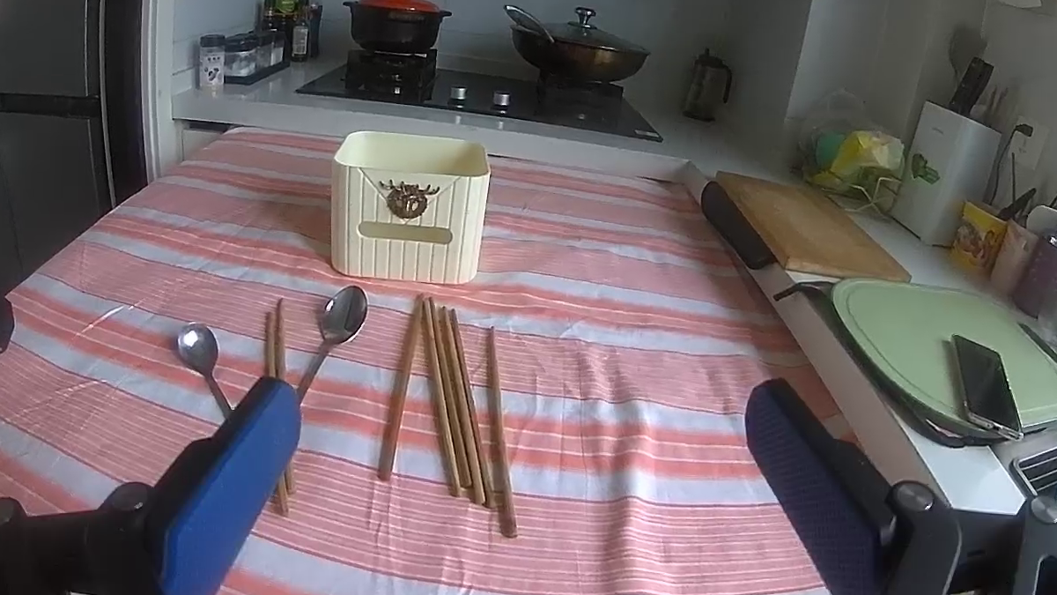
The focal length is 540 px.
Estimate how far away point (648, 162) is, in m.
0.972
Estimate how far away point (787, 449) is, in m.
0.090
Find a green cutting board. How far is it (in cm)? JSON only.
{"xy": [905, 324], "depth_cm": 47.6}
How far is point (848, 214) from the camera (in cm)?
82.8
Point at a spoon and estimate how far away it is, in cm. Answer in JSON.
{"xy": [195, 340], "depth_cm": 38.3}
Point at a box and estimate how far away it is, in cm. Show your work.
Position in the image: (405, 197)
Endpoints: (332, 202), (483, 213)
Apparent size = sqrt((483 - 332)^2 + (213 - 202)^2) = 151 px
True size: about 15.4 cm
Depth = focal length * true size / apparent size = 540 * 15.4 / 151 = 55.1 cm
